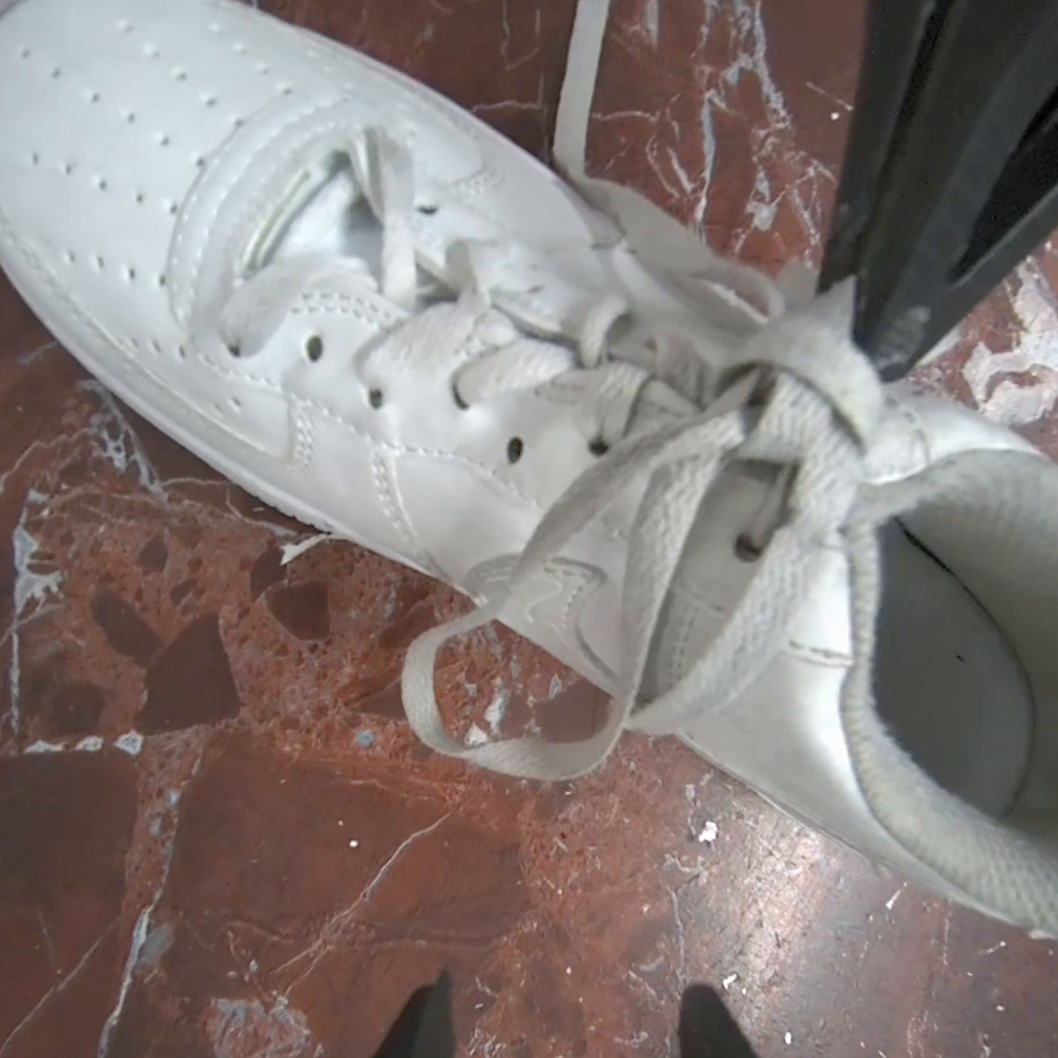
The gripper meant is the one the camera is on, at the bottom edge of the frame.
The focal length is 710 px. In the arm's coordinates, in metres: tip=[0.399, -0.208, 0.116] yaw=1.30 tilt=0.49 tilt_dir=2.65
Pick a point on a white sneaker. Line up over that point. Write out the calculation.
White sneaker: at (434, 338)
Going straight down, the gripper lands at: (514, 821)
Gap right in the image ≈ -0.018 m
Gap up in the image ≈ 0.095 m
Image right, in the arm's axes = (cos(yaw), sin(yaw)) = (cos(1.30), sin(1.30)) = (0.267, 0.964)
Image up, in the arm's axes = (-sin(yaw), cos(yaw)) = (-0.964, 0.267)
Move = gap right * image right + gap up * image up = -0.018 * (0.267, 0.964) + 0.095 * (-0.964, 0.267) = (-0.096, 0.008) m
Goal = tip + move = (0.399, -0.208) + (-0.096, 0.008) = (0.303, -0.200) m
Distance to move = sqrt((-0.096)^2 + 0.008^2) = 0.096 m
Lined up already (within 0.02 m)? 0.096 >= 0.02, so no
